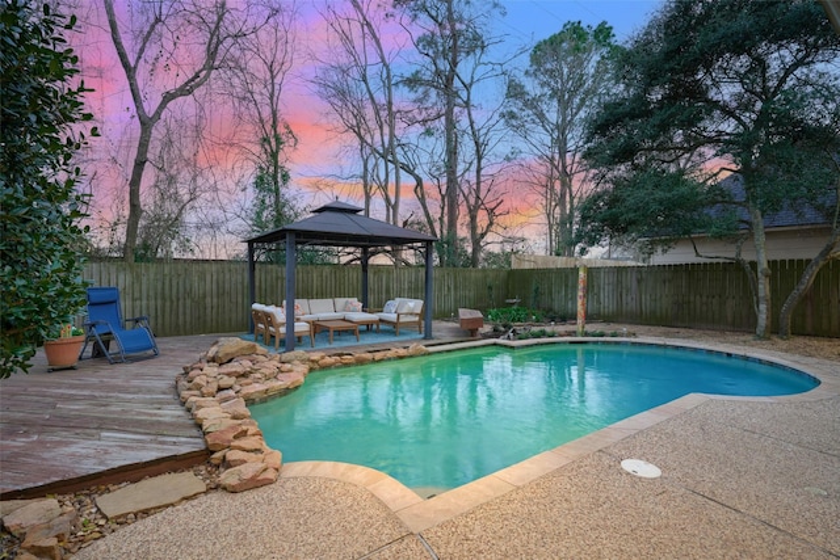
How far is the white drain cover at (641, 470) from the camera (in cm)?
275.2
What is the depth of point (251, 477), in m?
2.623
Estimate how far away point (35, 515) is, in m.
2.142
